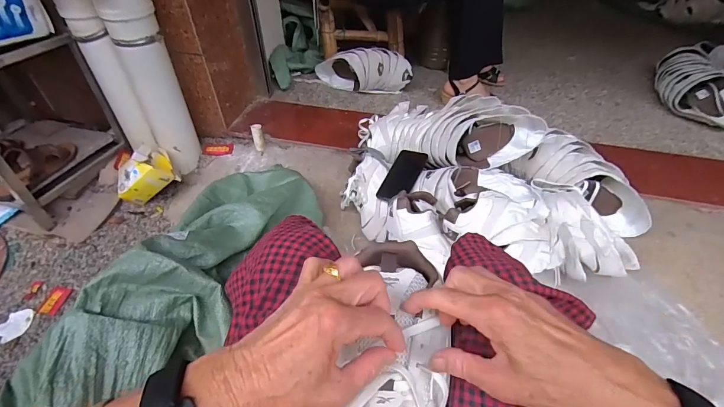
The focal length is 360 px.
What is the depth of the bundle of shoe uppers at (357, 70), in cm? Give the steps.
Edge pixels: (314, 70), (412, 70)
Physical size ≈ 34.8 cm
Size in the image = 412 - 314 = 98 px
Distance = focal length · physical size / size in the image = 360 · 34.8 / 98 = 127.8 cm
